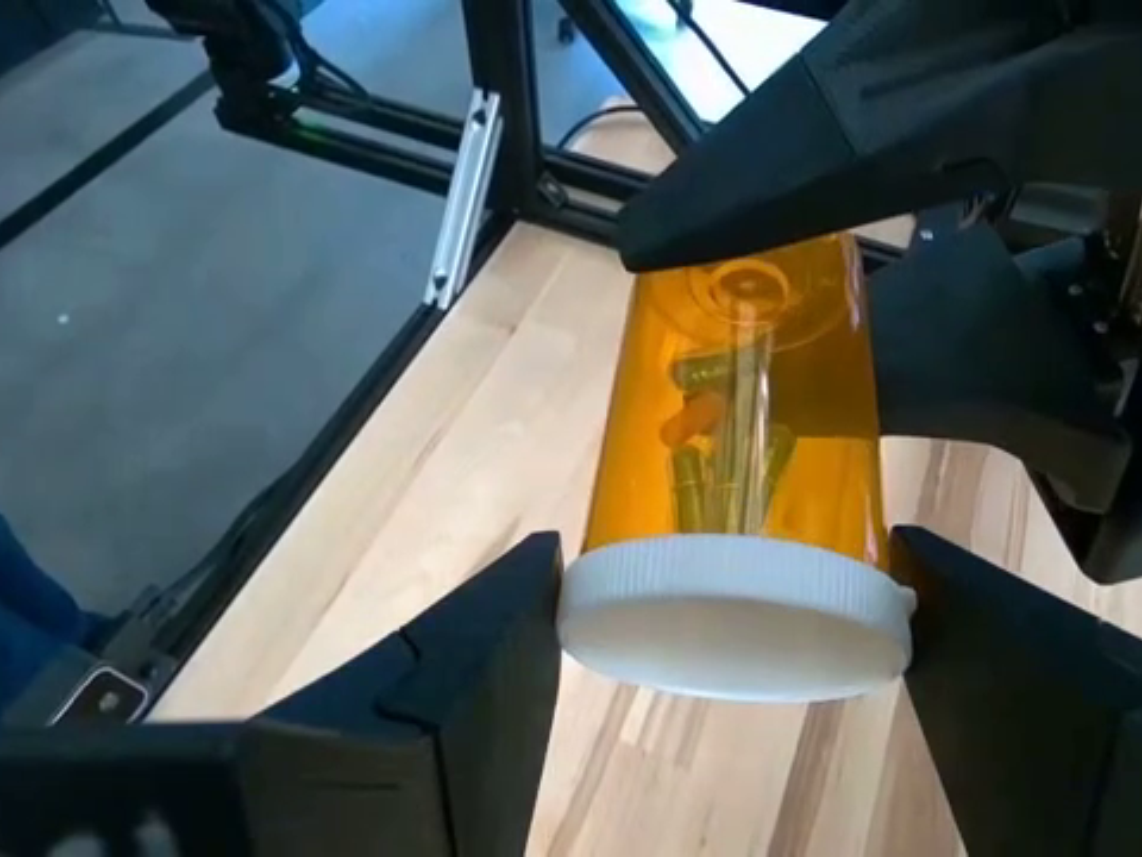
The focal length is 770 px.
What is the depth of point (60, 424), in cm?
139.6
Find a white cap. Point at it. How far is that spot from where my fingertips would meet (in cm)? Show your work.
Where the fingertips would meet: pixel (734, 558), depth ≈ 10.9 cm
White cap: pixel (595, 624), depth ≈ 9.2 cm
Ahead = object depth − fingertip depth = 9.2 − 10.9 = -1.7 cm
Right of the fingertips ≈ -1.8 cm
Down from the fingertips ≈ 0.5 cm
Distance = √(ahead² + right² + down²) = √((-1.7)² + (-1.8)² + 0.5²) = 2.5 cm
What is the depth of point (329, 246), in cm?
170.4
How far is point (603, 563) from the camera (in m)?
0.09
